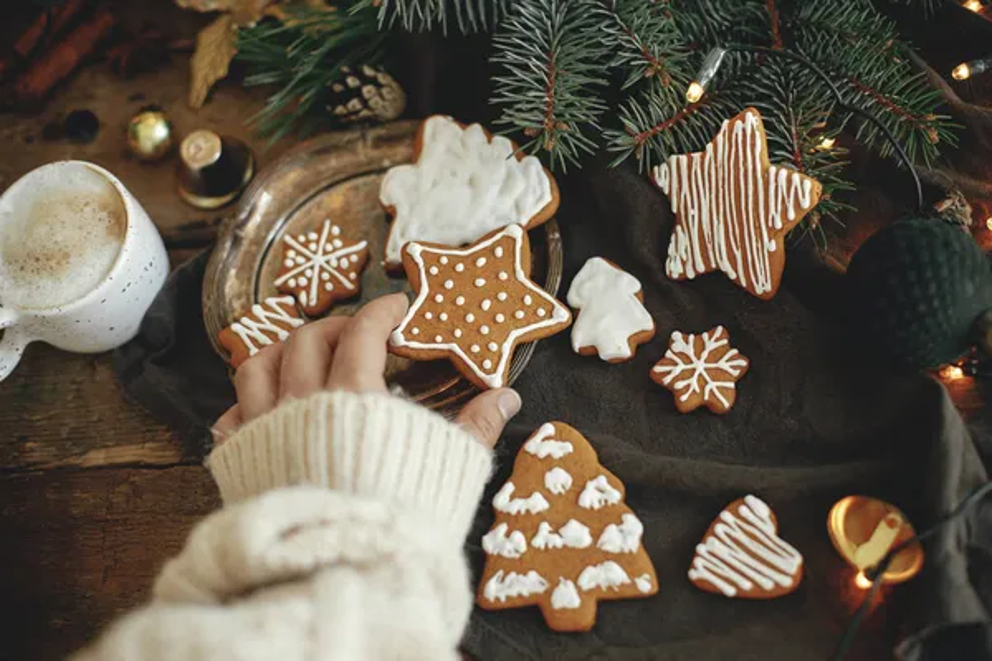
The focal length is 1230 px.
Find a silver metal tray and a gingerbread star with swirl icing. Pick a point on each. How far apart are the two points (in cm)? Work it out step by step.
Silver metal tray: at (359, 215), depth ~ 69.6 cm
Gingerbread star with swirl icing: at (734, 207), depth ~ 63.4 cm
Gap in the image plane ~ 20.0 cm
Depth gap = 69.6 - 63.4 = 6.2 cm
Total distance = sqrt(gap in the image plane**2 + depth gap**2) = sqrt(20.0**2 + 6.2**2) = 20.9 cm
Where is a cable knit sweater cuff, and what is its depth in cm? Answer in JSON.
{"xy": [357, 455], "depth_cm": 52.3}
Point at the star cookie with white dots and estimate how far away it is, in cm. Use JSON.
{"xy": [475, 306], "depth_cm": 63.9}
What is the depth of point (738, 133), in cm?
62.9
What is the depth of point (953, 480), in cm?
56.3
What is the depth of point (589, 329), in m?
0.638
